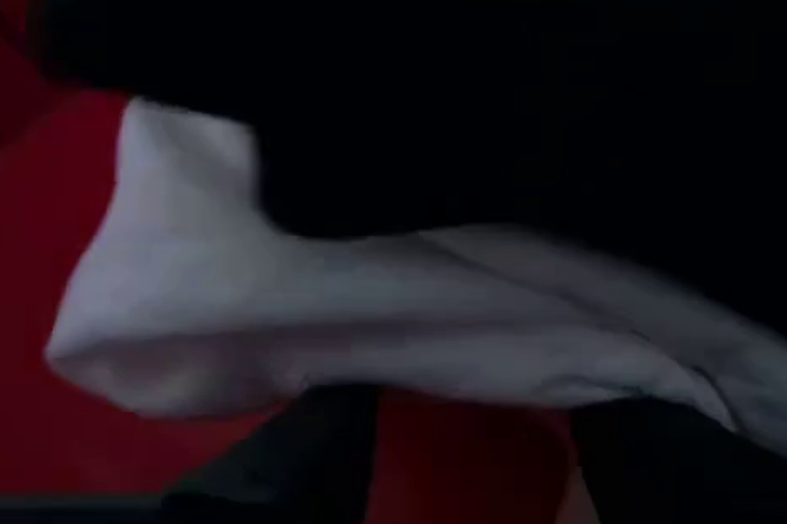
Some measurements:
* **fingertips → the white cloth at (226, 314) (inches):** 2
